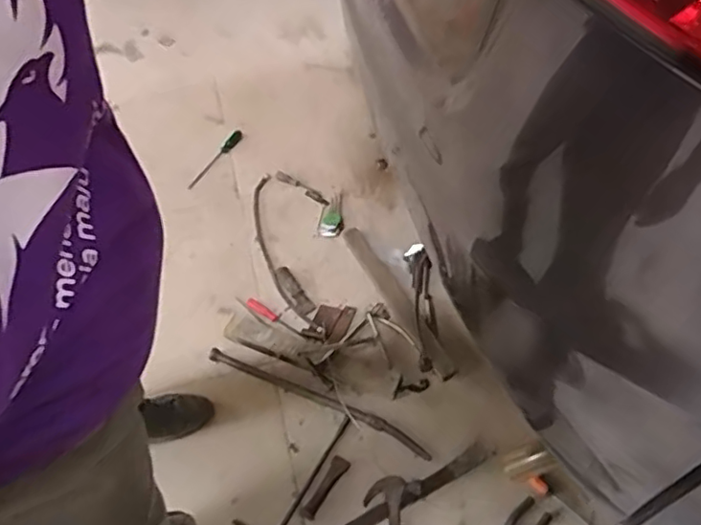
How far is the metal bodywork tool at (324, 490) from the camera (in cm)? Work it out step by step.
Edge pixels: (343, 458), (305, 518)
True span across the view ≈ 14.9 cm
Apparent span = √((343 − 305)² + (518 − 458)²) = 71 px
Focal length ≈ 600 px
Depth = focal length × true span ÷ apparent span = 600 × 14.9 ÷ 71 = 125.9 cm
